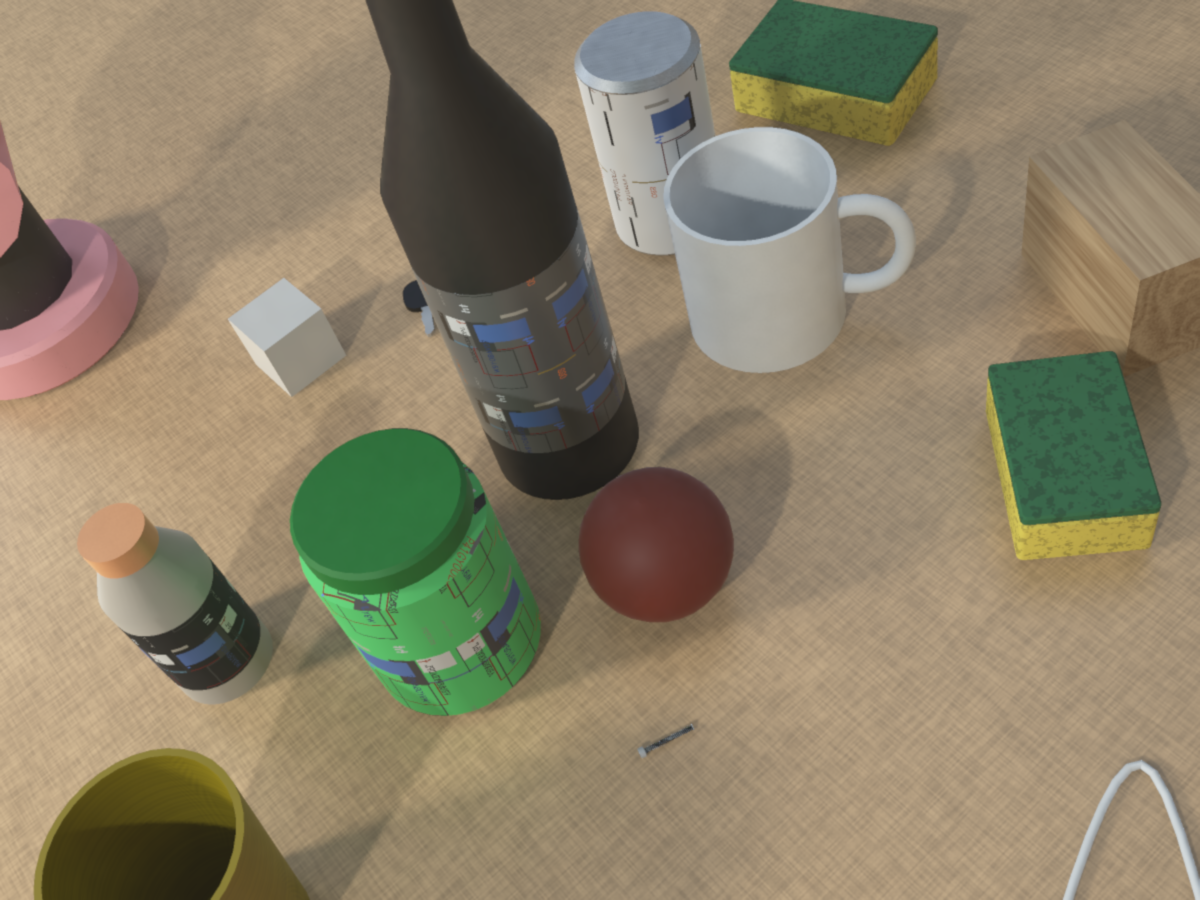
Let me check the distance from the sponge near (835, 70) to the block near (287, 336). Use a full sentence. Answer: Between the sponge near (835, 70) and the block near (287, 336), the distance is 13.8in.
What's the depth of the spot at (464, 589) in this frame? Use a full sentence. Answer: The spot at (464, 589) lies at roughly 20.3in from the camera.
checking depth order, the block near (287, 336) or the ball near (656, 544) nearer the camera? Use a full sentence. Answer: From the camera's viewpoint, the closer of the block near (287, 336) and the ball near (656, 544) is the ball.
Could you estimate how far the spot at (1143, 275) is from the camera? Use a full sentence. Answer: The scene depth at the spot at (1143, 275) is 22.5in.
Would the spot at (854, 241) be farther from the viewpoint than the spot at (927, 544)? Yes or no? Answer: Yes.
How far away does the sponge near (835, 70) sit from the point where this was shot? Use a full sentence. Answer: The z-distance from the camera to the sponge near (835, 70) is 29.4in.
